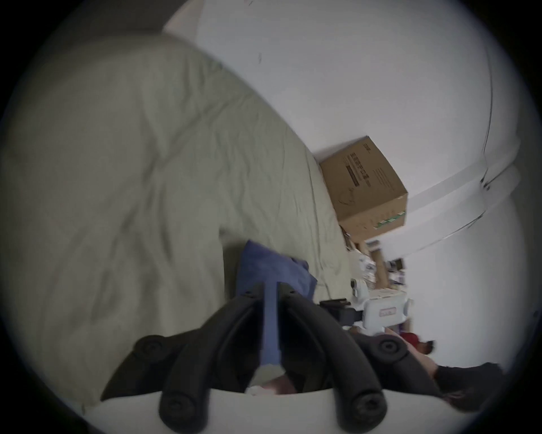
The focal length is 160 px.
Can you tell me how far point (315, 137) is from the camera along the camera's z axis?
108.8 cm

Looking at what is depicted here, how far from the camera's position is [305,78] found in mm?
705

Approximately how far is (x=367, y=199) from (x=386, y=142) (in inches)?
27.55

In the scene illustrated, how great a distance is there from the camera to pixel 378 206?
84.0 cm

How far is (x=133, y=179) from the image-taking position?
0.145 meters

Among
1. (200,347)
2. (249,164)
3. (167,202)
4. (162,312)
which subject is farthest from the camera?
(249,164)

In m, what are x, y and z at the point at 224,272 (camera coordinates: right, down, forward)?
(-0.065, 0.075, 0.207)

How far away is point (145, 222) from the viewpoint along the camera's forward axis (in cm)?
14.6

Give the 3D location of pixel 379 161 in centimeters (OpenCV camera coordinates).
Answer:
(76.1, -39.5, 92.3)

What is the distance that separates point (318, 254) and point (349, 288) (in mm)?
395

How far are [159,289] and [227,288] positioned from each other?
3.63 inches

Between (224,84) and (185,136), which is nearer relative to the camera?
(185,136)

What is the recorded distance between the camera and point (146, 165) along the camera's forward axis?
16.4 centimetres

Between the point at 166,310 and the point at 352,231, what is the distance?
1211 millimetres

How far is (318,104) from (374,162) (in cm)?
55.8

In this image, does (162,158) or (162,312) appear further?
(162,158)

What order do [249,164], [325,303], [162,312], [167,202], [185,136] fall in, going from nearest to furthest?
[162,312] → [167,202] → [185,136] → [325,303] → [249,164]

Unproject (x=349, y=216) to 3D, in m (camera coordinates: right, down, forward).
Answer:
(0.495, -0.008, 0.947)

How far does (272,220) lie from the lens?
0.353 m

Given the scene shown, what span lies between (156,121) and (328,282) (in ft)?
2.035

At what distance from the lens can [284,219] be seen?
1.317 ft

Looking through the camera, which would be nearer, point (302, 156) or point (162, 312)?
point (162, 312)

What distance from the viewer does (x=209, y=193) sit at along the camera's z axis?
240mm
